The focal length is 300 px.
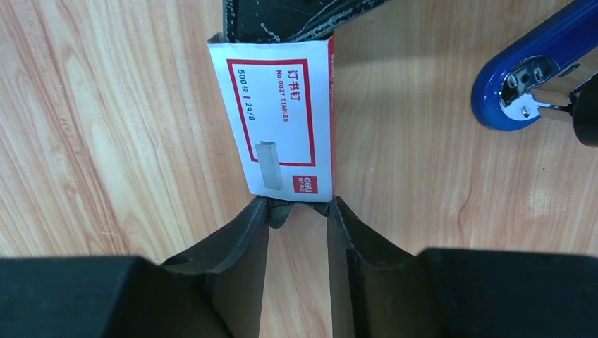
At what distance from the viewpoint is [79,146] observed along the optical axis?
13.3cm

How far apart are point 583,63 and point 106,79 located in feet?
0.632

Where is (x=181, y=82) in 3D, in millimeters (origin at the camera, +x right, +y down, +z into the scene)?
(-49, -36, 128)

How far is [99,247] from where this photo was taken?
152 millimetres

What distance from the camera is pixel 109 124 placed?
131 millimetres

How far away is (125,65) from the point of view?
0.123m

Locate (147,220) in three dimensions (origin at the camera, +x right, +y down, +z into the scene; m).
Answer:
(-0.074, 0.027, 0.150)

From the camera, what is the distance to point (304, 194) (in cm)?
13.0

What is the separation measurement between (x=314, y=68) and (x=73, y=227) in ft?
0.460

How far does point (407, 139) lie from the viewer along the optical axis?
0.484 feet

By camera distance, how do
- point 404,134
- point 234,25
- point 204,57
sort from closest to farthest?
point 234,25 → point 204,57 → point 404,134

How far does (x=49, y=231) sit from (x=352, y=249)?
0.151 metres

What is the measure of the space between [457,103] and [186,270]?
0.138 metres

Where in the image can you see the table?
[106,141]

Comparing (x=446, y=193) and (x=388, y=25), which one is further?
(x=446, y=193)

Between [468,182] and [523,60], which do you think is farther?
[468,182]

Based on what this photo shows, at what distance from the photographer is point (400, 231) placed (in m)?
0.167

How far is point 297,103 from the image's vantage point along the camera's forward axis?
0.102m
